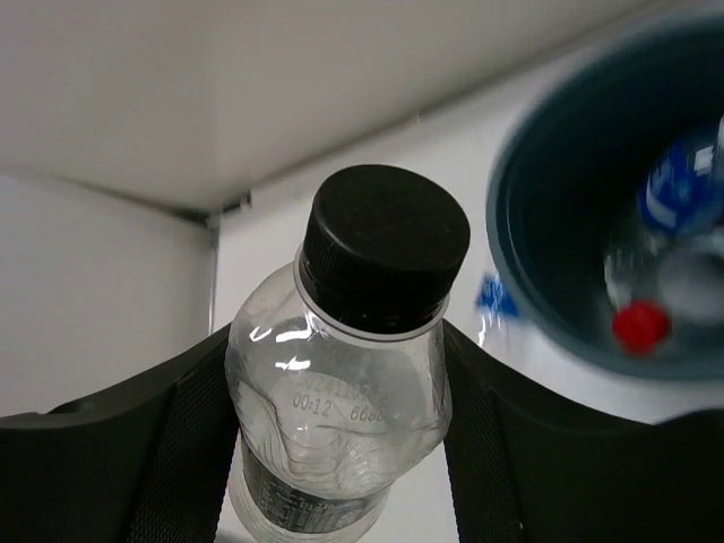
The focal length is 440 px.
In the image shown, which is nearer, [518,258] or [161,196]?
[518,258]

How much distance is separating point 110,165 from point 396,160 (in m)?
0.54

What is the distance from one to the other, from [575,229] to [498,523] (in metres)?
0.38

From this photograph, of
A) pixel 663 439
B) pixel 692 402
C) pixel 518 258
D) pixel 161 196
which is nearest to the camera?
pixel 663 439

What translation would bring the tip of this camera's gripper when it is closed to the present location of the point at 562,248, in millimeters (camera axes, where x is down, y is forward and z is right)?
(-43, 245, 186)

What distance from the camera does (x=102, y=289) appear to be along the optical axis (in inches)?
35.11

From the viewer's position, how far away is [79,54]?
1.831ft

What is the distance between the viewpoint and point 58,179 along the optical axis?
856mm

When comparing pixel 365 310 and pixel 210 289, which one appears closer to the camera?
pixel 365 310

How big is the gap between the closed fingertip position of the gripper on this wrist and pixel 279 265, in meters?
0.74

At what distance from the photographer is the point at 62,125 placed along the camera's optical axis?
69.5cm

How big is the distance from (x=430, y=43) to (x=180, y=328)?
0.80 metres

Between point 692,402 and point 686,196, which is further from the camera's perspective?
point 692,402

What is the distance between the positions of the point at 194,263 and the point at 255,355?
1051 mm

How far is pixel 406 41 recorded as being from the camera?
0.57 metres

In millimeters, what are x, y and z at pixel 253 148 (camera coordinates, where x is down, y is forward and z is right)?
(-236, 807, -197)

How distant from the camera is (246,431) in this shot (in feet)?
0.38

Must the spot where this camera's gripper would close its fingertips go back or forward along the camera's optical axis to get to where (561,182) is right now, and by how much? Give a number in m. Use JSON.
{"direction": "forward", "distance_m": 0.225}

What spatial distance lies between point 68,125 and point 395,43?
0.53m

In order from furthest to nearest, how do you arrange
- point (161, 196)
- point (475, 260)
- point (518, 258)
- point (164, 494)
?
point (161, 196) > point (475, 260) > point (518, 258) > point (164, 494)

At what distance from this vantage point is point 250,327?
0.11 meters

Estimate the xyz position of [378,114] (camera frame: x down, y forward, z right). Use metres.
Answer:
(-0.267, 0.723, 0.026)

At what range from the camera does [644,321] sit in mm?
296

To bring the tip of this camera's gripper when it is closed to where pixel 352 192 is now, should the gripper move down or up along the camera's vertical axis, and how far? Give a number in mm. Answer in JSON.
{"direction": "up", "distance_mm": 35}

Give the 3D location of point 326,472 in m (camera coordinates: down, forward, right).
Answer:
(0.048, 0.110, -0.009)

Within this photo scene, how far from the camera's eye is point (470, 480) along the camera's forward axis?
0.331 ft

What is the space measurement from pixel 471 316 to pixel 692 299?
0.884 feet
